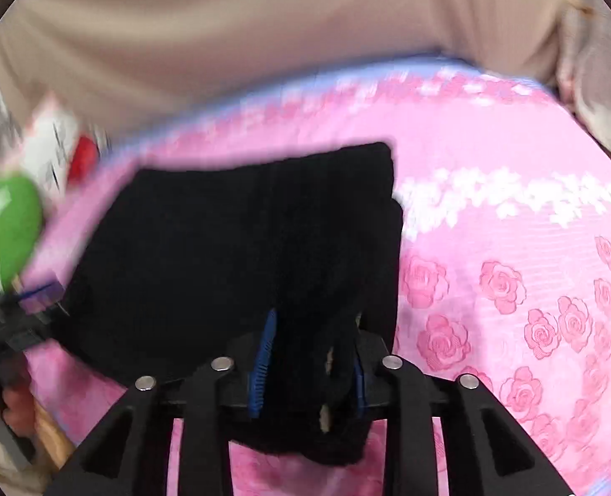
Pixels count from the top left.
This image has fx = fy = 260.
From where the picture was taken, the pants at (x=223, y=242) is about 18 centimeters away.
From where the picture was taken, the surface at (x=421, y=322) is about 13 centimeters away.
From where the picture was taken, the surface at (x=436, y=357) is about 12 centimeters away.
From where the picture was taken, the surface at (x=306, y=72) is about 44 centimeters away.
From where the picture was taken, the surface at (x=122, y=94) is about 44 centimeters away.
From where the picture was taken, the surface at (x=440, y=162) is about 21 centimeters away.
